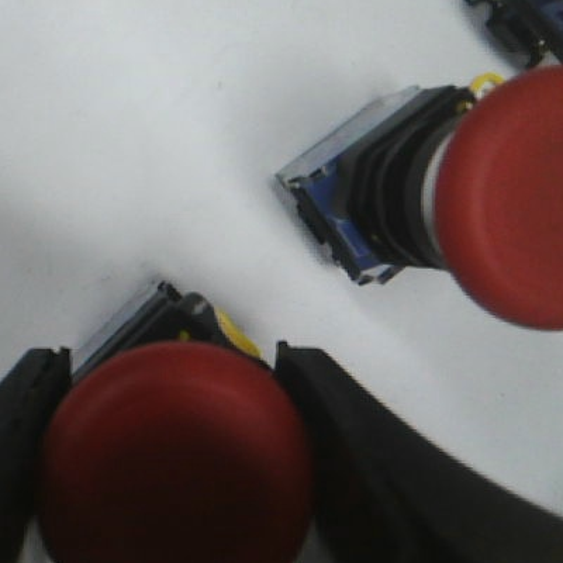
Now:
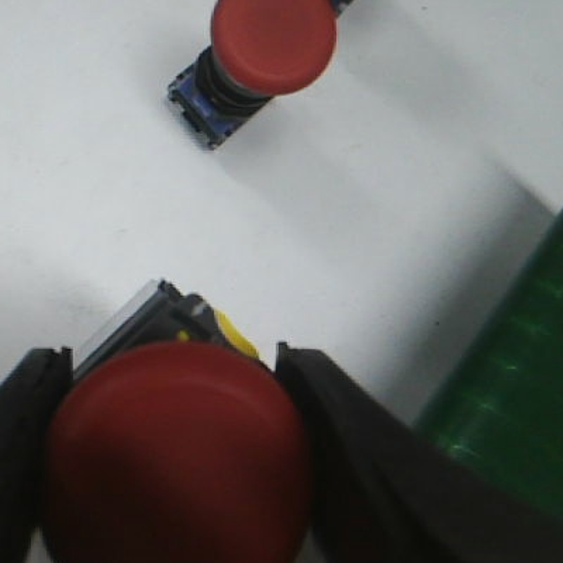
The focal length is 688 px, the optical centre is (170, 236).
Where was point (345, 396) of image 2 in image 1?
on the gripper
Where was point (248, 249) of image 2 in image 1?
hidden
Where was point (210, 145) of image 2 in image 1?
[337, 265]
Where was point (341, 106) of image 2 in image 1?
hidden
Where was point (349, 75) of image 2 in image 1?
hidden
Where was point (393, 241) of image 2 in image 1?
out of view
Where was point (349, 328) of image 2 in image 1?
hidden
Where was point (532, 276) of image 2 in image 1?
out of view
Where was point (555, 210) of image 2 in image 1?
out of view
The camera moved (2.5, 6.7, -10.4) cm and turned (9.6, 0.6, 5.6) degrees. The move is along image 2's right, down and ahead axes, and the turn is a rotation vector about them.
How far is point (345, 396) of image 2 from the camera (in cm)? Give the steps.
Same point in image 1: it moves with the camera, so can't triangulate
Estimated depth ~ 10.3 cm
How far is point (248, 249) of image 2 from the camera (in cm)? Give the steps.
Same point in image 1: hidden, so can't triangulate
Estimated depth ~ 27.3 cm
